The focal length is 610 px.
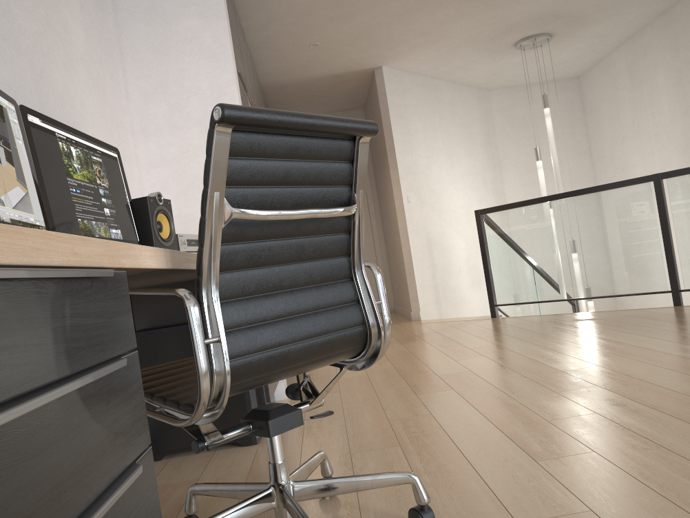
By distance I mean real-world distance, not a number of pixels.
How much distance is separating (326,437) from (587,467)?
3.43 ft

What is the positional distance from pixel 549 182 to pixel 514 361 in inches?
207

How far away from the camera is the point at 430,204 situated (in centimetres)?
676

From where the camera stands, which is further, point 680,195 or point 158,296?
point 680,195

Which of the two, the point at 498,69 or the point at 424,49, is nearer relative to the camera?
the point at 424,49

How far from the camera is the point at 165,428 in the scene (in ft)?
8.10

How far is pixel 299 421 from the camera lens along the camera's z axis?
145 cm

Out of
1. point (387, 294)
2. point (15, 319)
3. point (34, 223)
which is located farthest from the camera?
point (387, 294)

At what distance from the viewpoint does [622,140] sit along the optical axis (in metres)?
7.29

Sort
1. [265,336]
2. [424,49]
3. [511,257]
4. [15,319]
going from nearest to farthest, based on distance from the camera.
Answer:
1. [15,319]
2. [265,336]
3. [511,257]
4. [424,49]

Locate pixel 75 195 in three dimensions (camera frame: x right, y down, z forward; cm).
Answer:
(-89, -21, 201)

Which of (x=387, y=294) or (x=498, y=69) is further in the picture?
(x=387, y=294)

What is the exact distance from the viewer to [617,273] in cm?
485

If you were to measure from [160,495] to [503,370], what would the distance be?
6.16 feet

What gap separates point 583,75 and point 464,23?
3.16 metres

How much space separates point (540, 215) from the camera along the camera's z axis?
523 centimetres

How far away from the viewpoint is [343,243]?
1495 mm

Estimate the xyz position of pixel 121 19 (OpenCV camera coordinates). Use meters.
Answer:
(-1.23, -1.32, 3.35)

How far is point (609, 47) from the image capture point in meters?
7.03

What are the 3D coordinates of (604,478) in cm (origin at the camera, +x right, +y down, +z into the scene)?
(69, 58, 162)

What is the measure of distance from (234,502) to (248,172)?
1.12 metres

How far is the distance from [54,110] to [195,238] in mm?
856

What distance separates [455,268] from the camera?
22.8 ft
